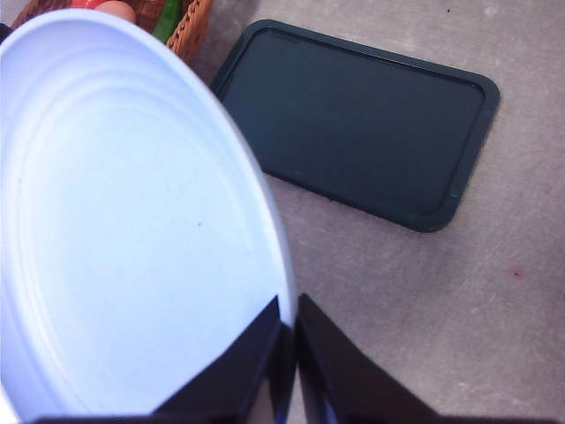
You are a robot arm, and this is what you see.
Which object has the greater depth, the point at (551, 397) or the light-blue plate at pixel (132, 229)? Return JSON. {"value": "point at (551, 397)"}
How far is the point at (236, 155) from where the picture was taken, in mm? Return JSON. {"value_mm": 109}
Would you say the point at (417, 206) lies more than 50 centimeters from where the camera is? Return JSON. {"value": false}
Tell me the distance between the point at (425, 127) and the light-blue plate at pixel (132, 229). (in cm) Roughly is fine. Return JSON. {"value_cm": 28}
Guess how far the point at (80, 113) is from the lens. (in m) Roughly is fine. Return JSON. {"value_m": 0.18}
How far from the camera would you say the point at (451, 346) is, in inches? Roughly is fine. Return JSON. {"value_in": 12}
